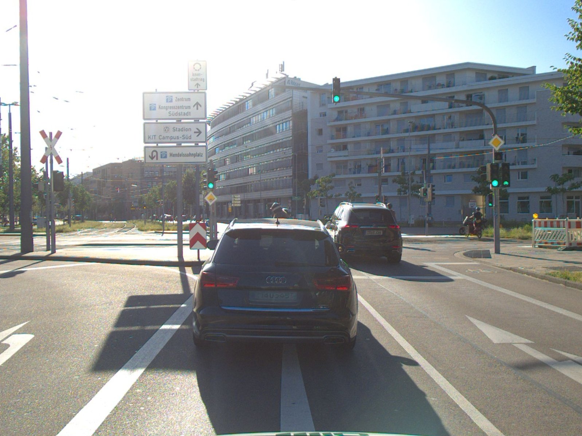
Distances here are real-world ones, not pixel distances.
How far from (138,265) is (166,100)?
16.3ft

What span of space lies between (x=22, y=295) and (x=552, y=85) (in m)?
11.5

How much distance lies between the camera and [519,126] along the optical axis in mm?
79330

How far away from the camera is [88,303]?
10378 millimetres

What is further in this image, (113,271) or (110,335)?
(113,271)

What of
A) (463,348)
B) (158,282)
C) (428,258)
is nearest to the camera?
(463,348)

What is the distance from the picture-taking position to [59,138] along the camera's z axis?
73.4 feet

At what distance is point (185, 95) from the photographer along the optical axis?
1845cm

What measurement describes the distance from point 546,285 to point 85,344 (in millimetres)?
9867

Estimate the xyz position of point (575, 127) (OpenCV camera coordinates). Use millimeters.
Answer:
(5862, -1775, 12093)

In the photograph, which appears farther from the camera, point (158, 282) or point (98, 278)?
point (98, 278)

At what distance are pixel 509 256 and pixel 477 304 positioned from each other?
9749 mm

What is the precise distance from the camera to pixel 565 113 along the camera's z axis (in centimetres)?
1226

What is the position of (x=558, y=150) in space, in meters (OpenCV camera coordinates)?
(34.86, -8.44, 76.57)

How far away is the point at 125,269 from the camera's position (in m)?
16.1

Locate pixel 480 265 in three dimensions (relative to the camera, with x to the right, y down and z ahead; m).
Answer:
(5.45, 1.31, 16.92)

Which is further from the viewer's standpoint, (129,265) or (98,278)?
(129,265)

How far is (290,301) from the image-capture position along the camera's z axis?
5929 mm

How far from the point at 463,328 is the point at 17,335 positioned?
19.8ft

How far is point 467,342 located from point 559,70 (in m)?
8.02

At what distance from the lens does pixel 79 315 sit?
9276 mm

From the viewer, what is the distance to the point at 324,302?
5928 millimetres

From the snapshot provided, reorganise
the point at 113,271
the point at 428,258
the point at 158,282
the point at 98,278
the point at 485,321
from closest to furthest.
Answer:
the point at 485,321
the point at 158,282
the point at 98,278
the point at 113,271
the point at 428,258
